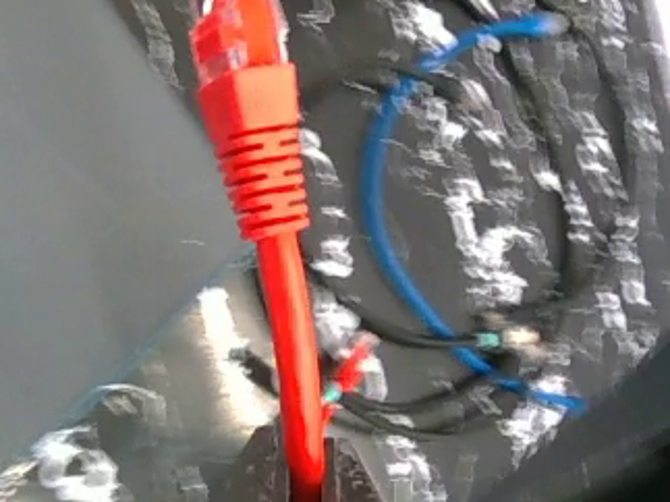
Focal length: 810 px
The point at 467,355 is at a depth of 20.2 inches.
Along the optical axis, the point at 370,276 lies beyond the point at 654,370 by 11.8 inches.
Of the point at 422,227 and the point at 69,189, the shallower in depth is the point at 69,189.
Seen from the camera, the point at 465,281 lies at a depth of 20.7 inches.
